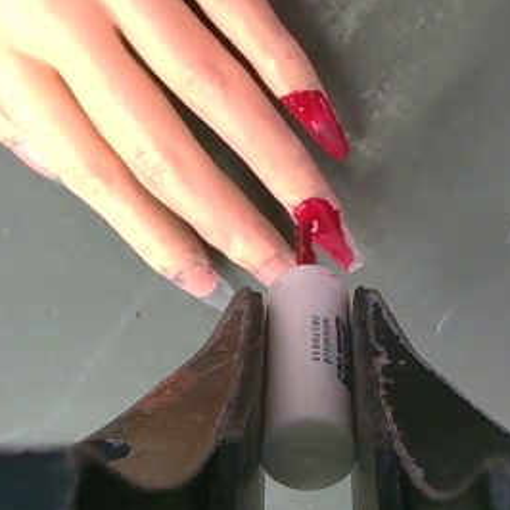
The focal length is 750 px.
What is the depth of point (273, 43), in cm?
16.9
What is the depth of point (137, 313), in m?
0.223
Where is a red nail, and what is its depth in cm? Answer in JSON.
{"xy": [311, 110], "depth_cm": 17.4}
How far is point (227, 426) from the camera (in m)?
0.083
